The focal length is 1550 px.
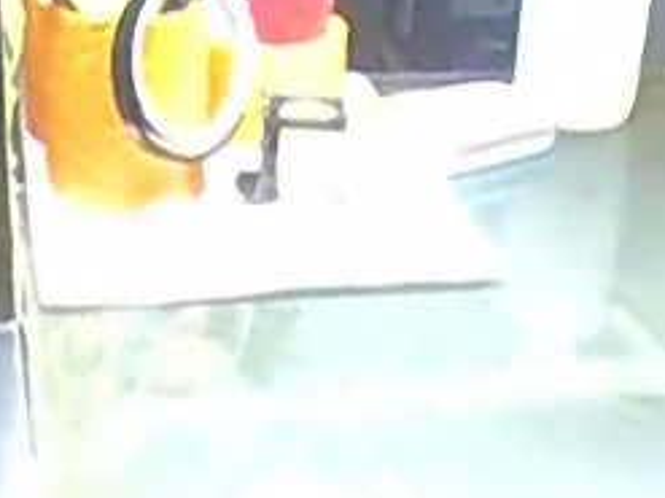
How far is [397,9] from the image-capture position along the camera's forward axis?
1.877m

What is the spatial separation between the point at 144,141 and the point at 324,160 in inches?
3.54

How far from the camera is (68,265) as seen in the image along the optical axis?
0.796 m

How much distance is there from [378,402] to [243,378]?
0.059 metres

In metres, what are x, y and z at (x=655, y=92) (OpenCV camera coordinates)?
(0.197, -0.095, 0.944)

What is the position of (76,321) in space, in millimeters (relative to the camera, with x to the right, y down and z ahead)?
(-108, 31, 658)

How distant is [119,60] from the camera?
2.335 ft

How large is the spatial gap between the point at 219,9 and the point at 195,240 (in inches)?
4.91

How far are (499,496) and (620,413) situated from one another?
0.247 ft

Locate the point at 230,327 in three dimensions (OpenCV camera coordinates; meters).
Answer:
(-0.043, 0.033, 0.658)

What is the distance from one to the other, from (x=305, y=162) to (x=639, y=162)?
0.706 ft

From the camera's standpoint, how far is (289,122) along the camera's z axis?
76.9 centimetres

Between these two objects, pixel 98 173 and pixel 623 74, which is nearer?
pixel 98 173

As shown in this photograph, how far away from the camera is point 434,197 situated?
772 mm

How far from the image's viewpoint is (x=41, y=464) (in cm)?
56.7

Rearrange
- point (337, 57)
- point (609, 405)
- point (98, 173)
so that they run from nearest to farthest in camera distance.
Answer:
point (609, 405) < point (98, 173) < point (337, 57)

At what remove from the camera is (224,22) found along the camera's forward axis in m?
0.744

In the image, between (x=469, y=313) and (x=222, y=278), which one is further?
(x=222, y=278)

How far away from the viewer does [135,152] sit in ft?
2.461

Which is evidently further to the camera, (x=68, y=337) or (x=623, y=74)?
(x=623, y=74)

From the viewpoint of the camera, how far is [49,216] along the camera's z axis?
0.791m

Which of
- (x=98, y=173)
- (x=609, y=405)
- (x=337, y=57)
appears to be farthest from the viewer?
(x=337, y=57)

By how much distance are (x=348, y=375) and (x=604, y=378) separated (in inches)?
4.34
